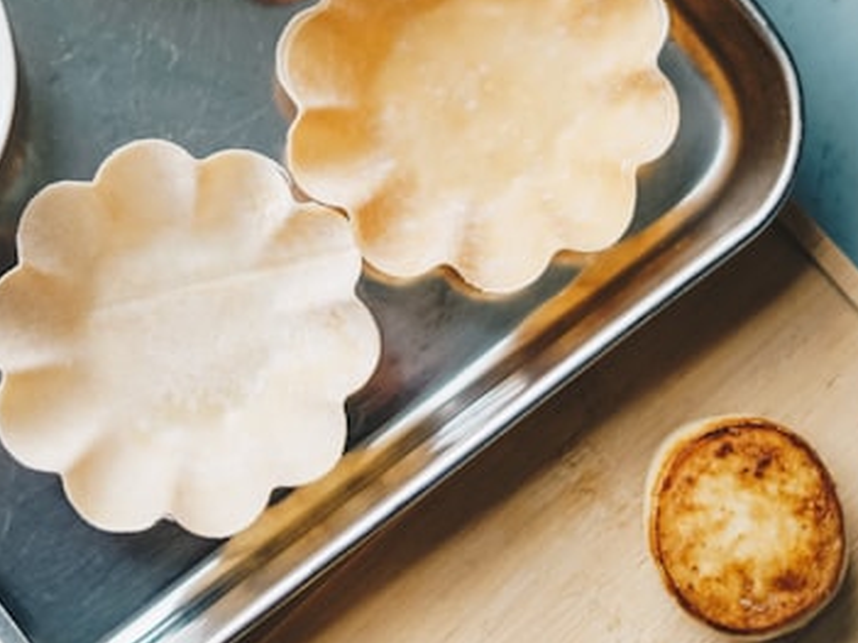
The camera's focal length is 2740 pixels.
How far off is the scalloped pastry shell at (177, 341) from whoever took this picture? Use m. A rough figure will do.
Maybe 0.56 meters.

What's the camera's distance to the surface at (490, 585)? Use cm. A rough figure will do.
It's roughly 57 centimeters from the lens.

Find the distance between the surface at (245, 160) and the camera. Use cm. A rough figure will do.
56 centimeters from the camera.

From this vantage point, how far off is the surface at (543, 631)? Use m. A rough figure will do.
0.57 meters or so.

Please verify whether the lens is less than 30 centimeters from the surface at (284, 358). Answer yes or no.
No

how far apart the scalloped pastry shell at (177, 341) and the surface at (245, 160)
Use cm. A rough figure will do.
Roughly 4 centimeters.

